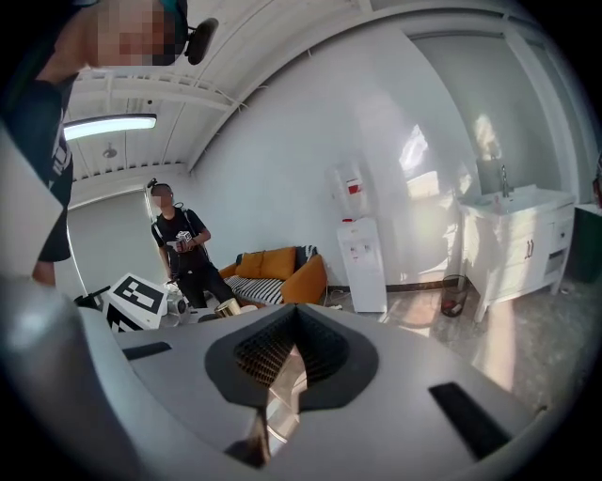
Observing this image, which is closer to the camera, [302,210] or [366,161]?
[366,161]

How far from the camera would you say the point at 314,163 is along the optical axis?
4.364ft

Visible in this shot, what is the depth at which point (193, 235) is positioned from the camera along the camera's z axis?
46.65 inches

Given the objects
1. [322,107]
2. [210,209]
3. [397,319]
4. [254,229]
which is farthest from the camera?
[210,209]

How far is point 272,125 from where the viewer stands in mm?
1412

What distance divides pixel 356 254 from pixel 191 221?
1.563m

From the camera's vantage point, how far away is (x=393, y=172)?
1.010 meters

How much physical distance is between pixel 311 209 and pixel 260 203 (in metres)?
0.771

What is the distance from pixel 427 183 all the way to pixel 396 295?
1094 millimetres

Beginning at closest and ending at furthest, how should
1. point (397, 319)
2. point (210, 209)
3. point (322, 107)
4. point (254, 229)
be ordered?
point (397, 319) → point (322, 107) → point (254, 229) → point (210, 209)

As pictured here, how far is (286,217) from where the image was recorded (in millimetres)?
1701

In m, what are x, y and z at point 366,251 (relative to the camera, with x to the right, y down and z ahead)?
(0.508, 0.117, 1.032)

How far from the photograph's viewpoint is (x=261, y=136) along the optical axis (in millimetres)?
1525

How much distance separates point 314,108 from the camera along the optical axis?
3.718 feet

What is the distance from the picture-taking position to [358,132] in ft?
3.405

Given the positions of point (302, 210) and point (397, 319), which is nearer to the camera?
point (397, 319)

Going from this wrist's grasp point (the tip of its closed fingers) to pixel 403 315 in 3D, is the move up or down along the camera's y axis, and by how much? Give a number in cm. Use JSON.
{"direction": "down", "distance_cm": 63.7}

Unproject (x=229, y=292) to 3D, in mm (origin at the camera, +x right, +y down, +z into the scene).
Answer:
(-704, 567, 1280)

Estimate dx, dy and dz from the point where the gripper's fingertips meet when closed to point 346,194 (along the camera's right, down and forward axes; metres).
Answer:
(0.358, -0.367, 0.921)

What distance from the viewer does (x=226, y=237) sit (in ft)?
8.398

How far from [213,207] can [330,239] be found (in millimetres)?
2371

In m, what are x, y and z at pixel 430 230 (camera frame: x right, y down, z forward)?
(1.126, -0.047, 0.977)

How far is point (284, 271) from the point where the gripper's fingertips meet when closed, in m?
1.527

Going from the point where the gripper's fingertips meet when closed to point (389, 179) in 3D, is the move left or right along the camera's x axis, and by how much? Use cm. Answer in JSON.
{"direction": "right", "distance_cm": 76.8}

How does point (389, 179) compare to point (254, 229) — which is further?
point (254, 229)

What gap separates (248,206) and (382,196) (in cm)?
171.0

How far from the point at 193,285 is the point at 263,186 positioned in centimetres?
138.2
